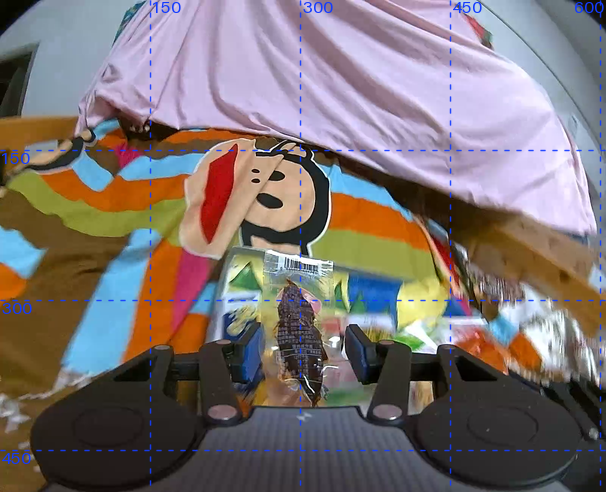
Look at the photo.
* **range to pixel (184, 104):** 0.559 meters
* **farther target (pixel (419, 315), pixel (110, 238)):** pixel (419, 315)
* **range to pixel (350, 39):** 0.528 meters
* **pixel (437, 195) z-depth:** 0.845 meters
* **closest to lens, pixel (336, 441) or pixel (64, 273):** pixel (336, 441)
